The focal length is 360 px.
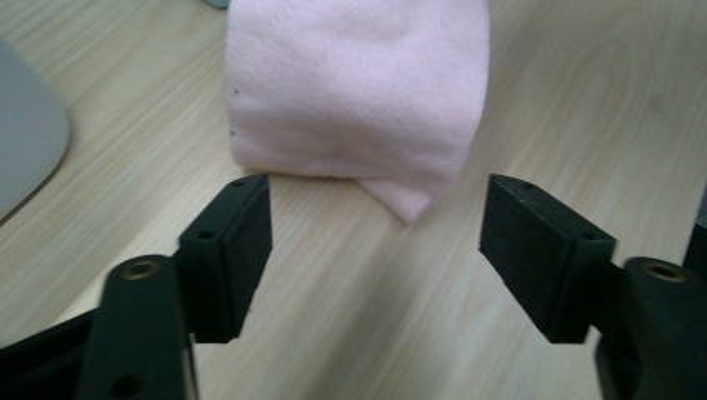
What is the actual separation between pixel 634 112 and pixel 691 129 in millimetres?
27

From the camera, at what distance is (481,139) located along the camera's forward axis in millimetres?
164

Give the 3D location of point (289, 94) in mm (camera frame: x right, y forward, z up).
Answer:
(-20, 115, 34)

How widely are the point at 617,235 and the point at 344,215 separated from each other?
0.376ft

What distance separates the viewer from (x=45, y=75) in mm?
162

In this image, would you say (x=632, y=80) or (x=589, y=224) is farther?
(x=632, y=80)

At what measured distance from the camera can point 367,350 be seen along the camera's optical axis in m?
0.127

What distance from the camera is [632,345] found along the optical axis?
0.061m

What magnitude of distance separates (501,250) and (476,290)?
2.00 inches

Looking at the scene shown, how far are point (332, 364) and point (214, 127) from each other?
0.356ft

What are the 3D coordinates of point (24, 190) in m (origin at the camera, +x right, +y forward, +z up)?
(-0.124, 0.135, 0.004)

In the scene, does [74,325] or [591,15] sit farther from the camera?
[591,15]

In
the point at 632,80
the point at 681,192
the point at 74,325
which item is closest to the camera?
the point at 74,325

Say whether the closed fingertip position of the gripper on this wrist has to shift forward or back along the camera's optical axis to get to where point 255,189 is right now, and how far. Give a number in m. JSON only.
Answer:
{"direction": "back", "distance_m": 0.019}

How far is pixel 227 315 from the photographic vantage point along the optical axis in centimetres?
7.4

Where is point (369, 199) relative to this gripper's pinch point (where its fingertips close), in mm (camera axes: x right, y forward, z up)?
(-3, 37, 2)

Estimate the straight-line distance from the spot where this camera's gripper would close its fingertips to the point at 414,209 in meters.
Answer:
0.033

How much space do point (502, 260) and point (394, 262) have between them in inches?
2.09

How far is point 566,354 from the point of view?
13.1cm

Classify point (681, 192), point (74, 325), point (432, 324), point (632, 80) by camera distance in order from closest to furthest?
1. point (74, 325)
2. point (432, 324)
3. point (681, 192)
4. point (632, 80)

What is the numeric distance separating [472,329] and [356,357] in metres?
0.044

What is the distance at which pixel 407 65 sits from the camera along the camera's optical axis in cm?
11.3

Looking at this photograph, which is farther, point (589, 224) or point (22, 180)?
point (22, 180)

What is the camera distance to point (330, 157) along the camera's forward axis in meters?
0.137

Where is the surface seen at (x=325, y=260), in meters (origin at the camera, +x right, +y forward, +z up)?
(-0.010, 0.139, -0.023)

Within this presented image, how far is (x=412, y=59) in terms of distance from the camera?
4.45 inches

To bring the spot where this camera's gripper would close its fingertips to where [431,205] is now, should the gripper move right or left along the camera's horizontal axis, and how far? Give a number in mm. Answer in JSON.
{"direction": "right", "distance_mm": 22}
